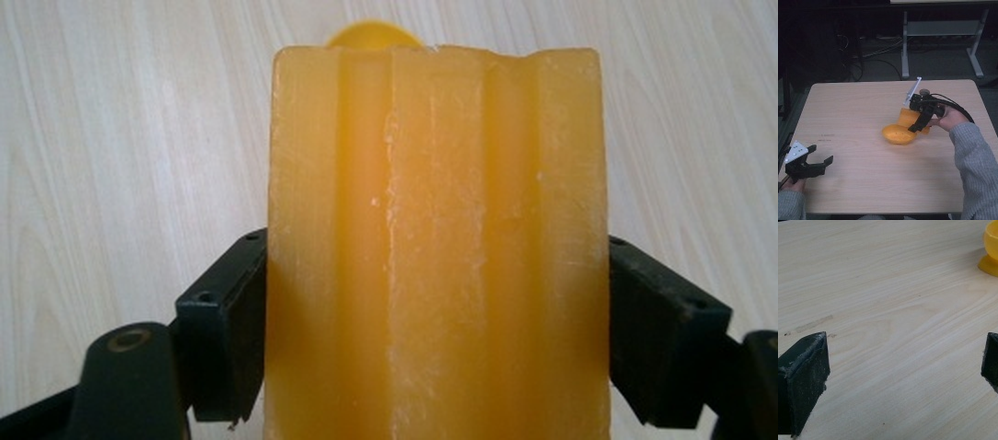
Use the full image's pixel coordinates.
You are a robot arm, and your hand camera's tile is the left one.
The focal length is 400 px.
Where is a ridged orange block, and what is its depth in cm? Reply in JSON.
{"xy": [436, 248], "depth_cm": 7.6}
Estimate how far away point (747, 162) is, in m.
0.24
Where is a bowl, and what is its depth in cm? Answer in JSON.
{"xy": [370, 35], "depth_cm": 17.9}
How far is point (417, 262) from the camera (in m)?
0.08
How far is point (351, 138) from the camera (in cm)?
7.9
